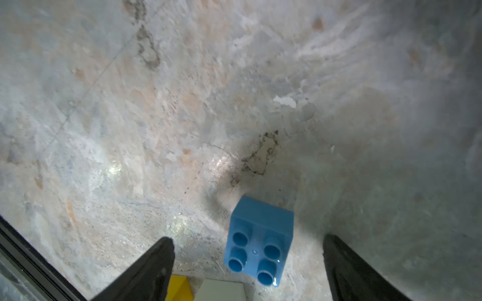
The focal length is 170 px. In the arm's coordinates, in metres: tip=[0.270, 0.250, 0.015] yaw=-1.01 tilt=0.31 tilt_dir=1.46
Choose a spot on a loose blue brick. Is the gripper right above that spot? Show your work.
Loose blue brick: at (263, 216)
Spot straight below the gripper: (246, 245)
Gap right in the picture ≈ 0.009 m
Gap up in the picture ≈ 0.018 m
Picture right, in the arm's axes = (cos(yaw), sin(yaw)) = (cos(-1.01), sin(-1.01)) = (0.532, -0.847)
Picture up, in the arm's axes = (-sin(yaw), cos(yaw)) = (0.847, 0.532)
Move = gap right × picture right + gap up × picture up = 0.009 × (0.532, -0.847) + 0.018 × (0.847, 0.532) = (0.020, 0.002) m
New position = tip + move = (0.270, 0.250) + (0.020, 0.002) = (0.290, 0.252) m
Length of the move = √(0.020² + 0.002²) = 0.02010 m
Lined up (within 0.02 m)? 0.02010 ≥ 0.02, so no
